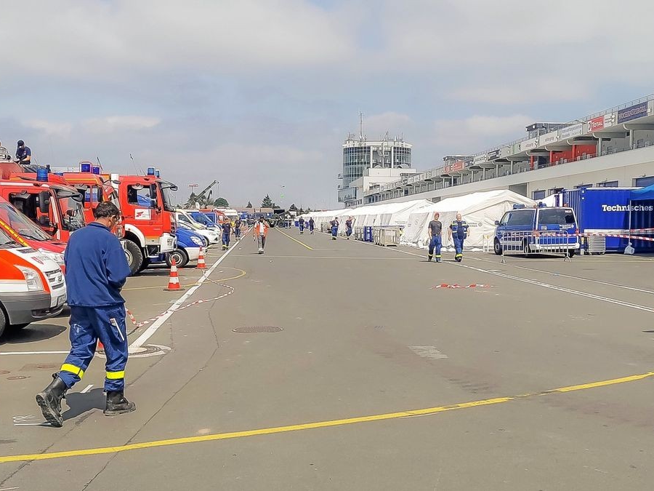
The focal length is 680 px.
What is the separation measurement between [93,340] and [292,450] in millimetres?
2195

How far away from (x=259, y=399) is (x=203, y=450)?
1.46 meters

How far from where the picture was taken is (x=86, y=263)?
5982mm

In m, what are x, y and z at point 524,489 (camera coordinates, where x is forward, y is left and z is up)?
(4.33, -1.27, -1.57)

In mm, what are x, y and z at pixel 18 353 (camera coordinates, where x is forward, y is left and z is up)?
(9078, 4082, -1425)

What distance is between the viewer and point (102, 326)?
5983 mm

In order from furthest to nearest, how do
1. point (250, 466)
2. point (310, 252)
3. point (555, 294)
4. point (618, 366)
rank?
point (310, 252)
point (555, 294)
point (618, 366)
point (250, 466)

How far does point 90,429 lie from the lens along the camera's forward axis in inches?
226

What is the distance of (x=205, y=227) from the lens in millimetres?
41802

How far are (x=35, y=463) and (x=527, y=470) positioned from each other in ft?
11.4

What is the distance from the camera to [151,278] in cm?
2011

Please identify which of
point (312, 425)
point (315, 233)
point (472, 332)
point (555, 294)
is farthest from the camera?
point (315, 233)

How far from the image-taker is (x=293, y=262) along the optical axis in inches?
1049

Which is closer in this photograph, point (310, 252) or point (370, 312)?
point (370, 312)

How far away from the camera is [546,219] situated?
28735 millimetres

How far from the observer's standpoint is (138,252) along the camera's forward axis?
20.3 metres

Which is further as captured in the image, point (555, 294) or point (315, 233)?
point (315, 233)

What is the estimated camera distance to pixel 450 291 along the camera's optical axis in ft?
52.4

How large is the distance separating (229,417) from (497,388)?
2.78 meters

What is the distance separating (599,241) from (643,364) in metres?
23.8

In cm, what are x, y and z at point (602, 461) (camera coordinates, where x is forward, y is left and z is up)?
(483, -198, -155)

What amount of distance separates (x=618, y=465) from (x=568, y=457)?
1.13 feet

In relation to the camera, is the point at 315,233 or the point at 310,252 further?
the point at 315,233
